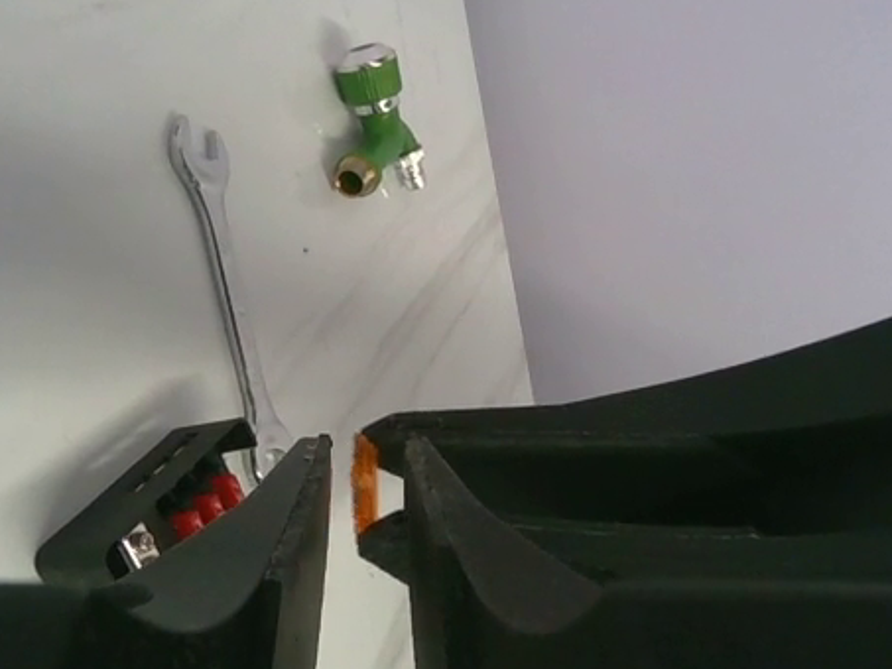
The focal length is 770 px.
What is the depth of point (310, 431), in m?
0.396
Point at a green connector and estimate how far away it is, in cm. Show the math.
Pixel: (369, 75)
Opposite edges: (369, 44), (379, 185)
Apparent span = sqrt((379 - 369)^2 + (185 - 44)^2) = 141 px
Actual span: about 8.9 cm
Depth = focal length * actual span / apparent span = 770 * 8.9 / 141 = 48.6 cm
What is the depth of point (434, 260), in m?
0.571
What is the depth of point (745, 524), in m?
0.172
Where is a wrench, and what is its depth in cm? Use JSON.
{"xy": [197, 152], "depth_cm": 34.6}
